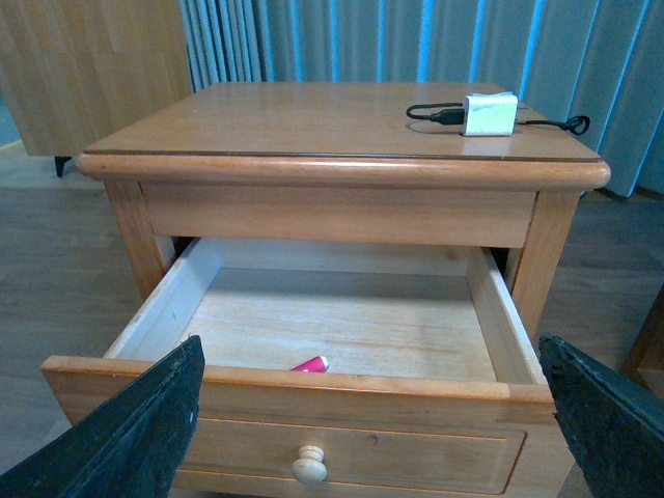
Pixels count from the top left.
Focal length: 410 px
In a horizontally flipped copy of this photo, which side would the white adapter at (490, 116) be on compared with the marker at (319, 360), right or left?
left

Using only one horizontal arrow key, which one, left or right, walks a crosshair from the white adapter at (490, 116) onto the marker at (319, 360)?
left

